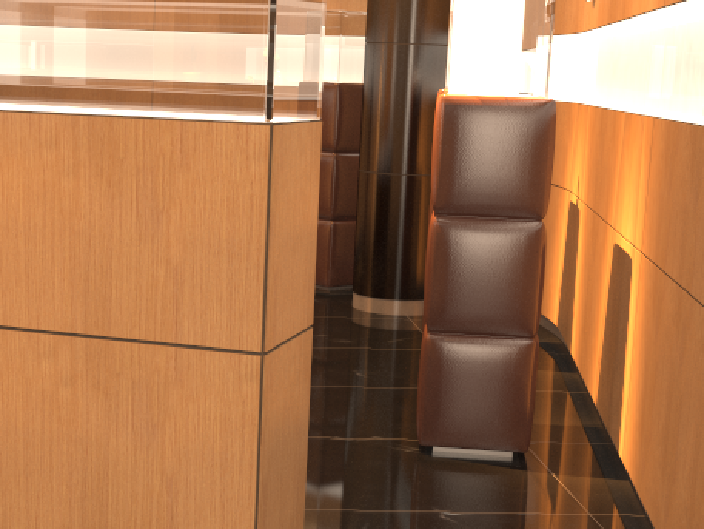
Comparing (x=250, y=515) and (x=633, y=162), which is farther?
(x=633, y=162)

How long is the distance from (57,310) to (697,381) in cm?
195

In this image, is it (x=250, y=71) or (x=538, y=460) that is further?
(x=538, y=460)

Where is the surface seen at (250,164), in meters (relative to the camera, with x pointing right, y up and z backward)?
(-0.23, 0.22, -3.03)

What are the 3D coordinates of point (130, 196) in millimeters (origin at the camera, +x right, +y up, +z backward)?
(-508, 155, -3115)

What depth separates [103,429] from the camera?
3204mm

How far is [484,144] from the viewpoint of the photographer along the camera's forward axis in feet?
18.3

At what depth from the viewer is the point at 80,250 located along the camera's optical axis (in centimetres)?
316

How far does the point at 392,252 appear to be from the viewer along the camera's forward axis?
908 centimetres

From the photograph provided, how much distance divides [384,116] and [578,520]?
4.47m

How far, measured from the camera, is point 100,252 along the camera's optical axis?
315 centimetres

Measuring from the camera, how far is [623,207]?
592cm

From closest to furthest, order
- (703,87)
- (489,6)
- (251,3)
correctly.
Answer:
(251,3), (703,87), (489,6)

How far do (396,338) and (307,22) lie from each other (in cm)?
521

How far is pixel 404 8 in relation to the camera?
8.88 m

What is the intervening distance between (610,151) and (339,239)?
3.72 meters

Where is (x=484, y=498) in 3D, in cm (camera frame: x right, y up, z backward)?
(50, -89, -520)

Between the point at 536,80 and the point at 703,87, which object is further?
the point at 536,80

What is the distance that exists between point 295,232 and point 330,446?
8.91ft

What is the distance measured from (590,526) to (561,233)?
369 centimetres

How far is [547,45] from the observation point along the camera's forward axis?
5548mm

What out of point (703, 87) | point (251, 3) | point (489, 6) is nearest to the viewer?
point (251, 3)

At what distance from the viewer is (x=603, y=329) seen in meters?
6.30
